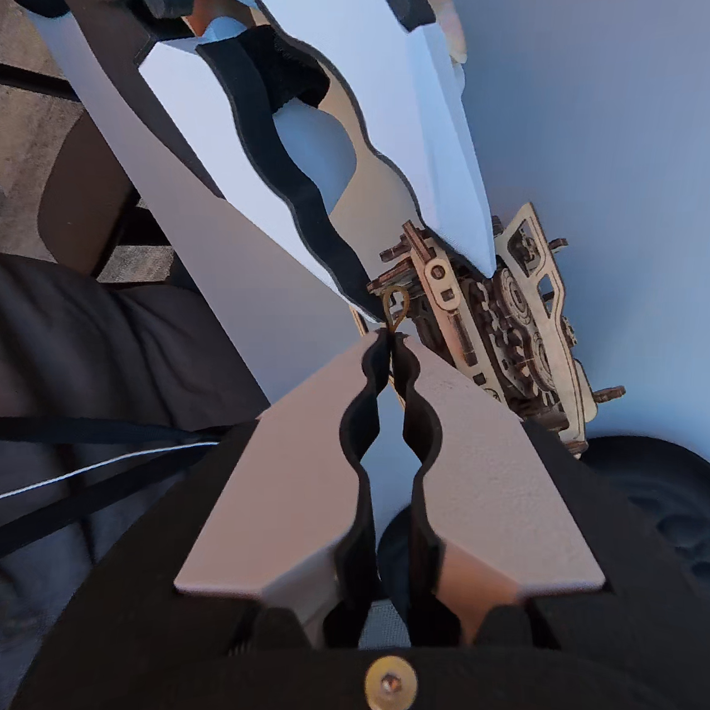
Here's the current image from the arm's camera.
Question: From the camera's point of view, which is nearer: point (288, 429) or the model at (505, 337)? Answer in a sentence.
Answer: It looks like point (288, 429) is nearer.

Question: Estimate depth: point (231, 317). Tell me briefly.
Answer: 28.3 centimetres.

Question: Is point (178, 233) at a shallower depth than point (274, 150)?
Answer: no

Question: What is the distance between the camera and point (528, 580)? Tell me briefly.
Answer: Somewhere near 6.1 centimetres.

Question: How far are point (321, 500) and the model at (505, 337) from each other? Tell me briefly.
Answer: Close to 8.2 centimetres.

